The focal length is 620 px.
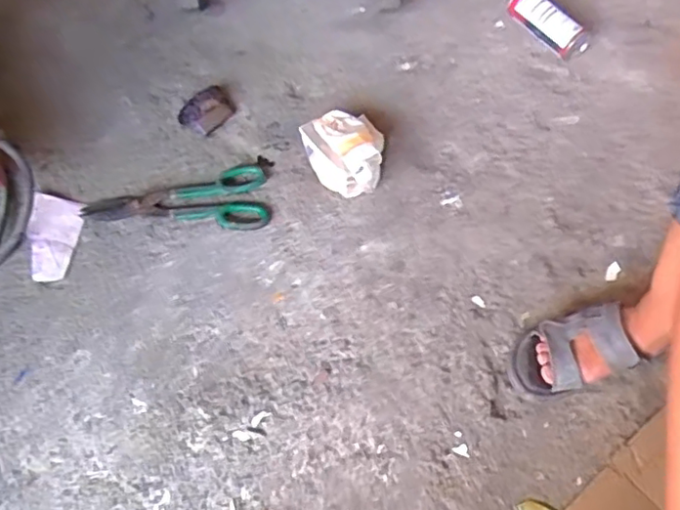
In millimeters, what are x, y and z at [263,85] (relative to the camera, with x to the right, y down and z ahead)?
(-140, -308, 1145)

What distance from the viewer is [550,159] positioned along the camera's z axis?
1087mm

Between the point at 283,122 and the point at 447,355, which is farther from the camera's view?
the point at 283,122

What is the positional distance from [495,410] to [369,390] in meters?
0.176

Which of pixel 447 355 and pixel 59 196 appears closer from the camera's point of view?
pixel 447 355

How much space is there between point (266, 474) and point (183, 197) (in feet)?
1.509

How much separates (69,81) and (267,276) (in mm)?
518

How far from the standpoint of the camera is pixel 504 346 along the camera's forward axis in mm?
910

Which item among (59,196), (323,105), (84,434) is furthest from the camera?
(323,105)

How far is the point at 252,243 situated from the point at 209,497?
381mm

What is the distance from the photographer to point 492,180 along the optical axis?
1056 mm

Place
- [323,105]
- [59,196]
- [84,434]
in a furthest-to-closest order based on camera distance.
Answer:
1. [323,105]
2. [59,196]
3. [84,434]

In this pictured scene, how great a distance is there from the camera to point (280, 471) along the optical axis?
2.689 ft

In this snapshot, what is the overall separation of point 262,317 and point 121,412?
9.22 inches

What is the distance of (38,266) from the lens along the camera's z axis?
0.967 metres

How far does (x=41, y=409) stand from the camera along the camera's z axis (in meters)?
0.859

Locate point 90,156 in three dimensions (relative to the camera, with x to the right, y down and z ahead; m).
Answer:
(-0.422, -0.166, 1.064)

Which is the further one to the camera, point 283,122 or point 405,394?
point 283,122

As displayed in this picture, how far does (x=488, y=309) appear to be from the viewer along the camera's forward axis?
3.066 feet

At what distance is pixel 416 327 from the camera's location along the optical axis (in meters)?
0.924

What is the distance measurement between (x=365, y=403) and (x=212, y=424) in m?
0.212

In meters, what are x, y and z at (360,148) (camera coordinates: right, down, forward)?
(0.031, -0.165, 0.977)

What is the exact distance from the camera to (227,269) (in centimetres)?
97.1
